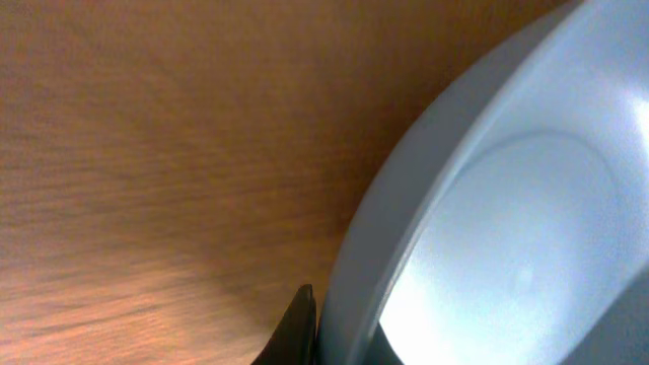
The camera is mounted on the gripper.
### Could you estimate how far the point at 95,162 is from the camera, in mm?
83

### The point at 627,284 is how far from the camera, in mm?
157

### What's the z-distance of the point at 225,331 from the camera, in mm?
103

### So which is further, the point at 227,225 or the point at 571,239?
point at 571,239

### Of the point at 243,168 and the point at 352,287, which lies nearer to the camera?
point at 352,287

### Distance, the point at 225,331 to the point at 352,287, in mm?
56

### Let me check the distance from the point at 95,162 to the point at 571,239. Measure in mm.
174

